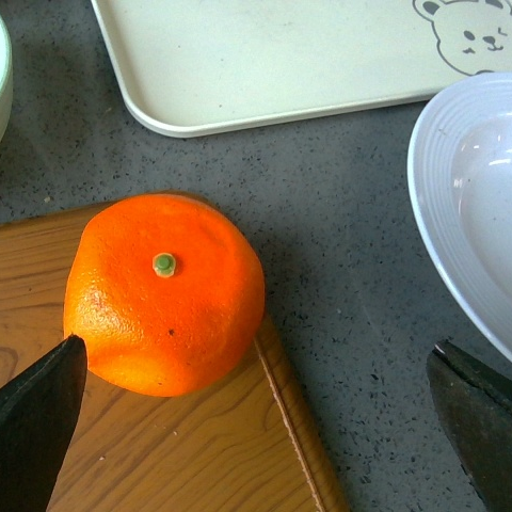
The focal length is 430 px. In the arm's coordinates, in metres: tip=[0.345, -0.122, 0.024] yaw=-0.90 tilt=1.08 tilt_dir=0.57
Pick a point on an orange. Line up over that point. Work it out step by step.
Orange: at (163, 292)
Spot straight below the gripper: (194, 422)
Gap right in the picture ≈ -0.020 m
Gap up in the picture ≈ 0.026 m
Picture right, in the arm's axes = (cos(yaw), sin(yaw)) = (cos(-0.90), sin(-0.90)) = (0.622, -0.783)
Picture up, in the arm's axes = (-sin(yaw), cos(yaw)) = (0.783, 0.622)
Move = gap right * picture right + gap up * picture up = -0.020 * (0.622, -0.783) + 0.026 * (0.783, 0.622) = (0.008, 0.032) m
Target = tip + move = (0.345, -0.122) + (0.008, 0.032) = (0.353, -0.090) m
Distance to move = sqrt(0.008^2 + 0.032^2) = 0.033 m
Already lined up (within 0.02 m)? 0.033 >= 0.02, so no
